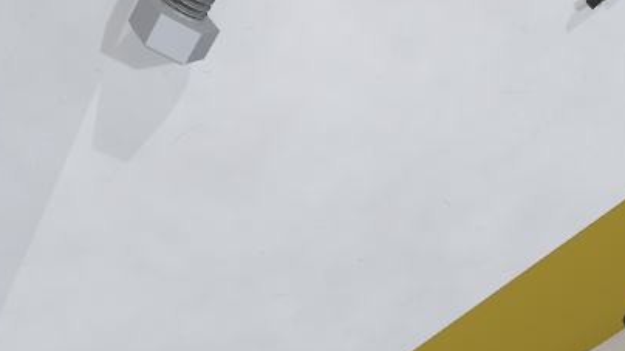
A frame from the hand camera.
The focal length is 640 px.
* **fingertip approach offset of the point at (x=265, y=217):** 19.4 centimetres.
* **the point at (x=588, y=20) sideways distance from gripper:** Right by 15.0 centimetres.
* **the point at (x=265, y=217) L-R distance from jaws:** Left by 1.4 centimetres.
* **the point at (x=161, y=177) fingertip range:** 25.6 centimetres.
